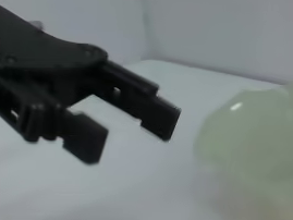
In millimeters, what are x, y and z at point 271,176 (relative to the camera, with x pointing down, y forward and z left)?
(53, 538, -100)

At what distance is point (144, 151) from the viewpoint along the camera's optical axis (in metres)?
0.65

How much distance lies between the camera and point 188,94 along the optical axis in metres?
0.82

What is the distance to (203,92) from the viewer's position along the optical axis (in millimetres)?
819

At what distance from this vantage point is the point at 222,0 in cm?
84.9

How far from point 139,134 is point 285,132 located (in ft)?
0.59

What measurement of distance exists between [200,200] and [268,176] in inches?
2.31

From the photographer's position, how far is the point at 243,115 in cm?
56.6

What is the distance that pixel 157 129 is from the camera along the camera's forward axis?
393 millimetres

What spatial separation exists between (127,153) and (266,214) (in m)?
0.19

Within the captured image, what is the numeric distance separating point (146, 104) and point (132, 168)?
0.23 m

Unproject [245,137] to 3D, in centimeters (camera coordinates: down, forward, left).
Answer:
(2.3, 55.6, -8.2)

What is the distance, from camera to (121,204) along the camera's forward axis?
54.5cm

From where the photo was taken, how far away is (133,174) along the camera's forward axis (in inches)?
23.65

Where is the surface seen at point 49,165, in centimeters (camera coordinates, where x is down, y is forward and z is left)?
(5.4, 65.5, 9.6)

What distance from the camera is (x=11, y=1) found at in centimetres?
90.2

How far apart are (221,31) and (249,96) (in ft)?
1.02
